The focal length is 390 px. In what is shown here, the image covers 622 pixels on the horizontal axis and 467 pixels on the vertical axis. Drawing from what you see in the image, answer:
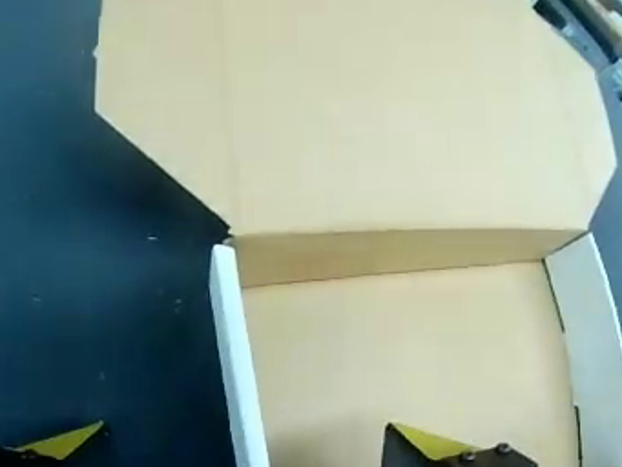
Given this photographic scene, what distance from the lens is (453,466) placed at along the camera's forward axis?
0.07 m

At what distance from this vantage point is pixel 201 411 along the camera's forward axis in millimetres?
119

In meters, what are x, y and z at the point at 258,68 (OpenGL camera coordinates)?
(-0.015, 0.054, -0.116)

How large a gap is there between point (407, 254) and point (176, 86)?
0.11 m

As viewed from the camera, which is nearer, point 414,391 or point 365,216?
point 365,216

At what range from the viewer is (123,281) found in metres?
0.13

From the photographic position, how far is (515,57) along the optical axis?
166 millimetres

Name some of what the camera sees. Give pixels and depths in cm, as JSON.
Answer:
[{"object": "tray", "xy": [413, 376], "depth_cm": 15.2}]

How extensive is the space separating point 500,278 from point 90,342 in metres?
0.20

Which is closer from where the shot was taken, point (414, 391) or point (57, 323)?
point (57, 323)

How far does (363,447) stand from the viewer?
133mm

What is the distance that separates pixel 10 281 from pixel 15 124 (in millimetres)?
85

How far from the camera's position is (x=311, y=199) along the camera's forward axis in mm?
120

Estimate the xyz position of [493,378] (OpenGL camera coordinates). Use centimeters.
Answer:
(9.3, -6.6, -16.5)

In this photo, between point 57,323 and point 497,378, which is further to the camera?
point 497,378

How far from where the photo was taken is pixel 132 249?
13.7 cm

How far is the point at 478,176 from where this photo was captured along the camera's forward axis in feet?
0.48

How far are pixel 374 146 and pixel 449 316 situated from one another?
90 mm
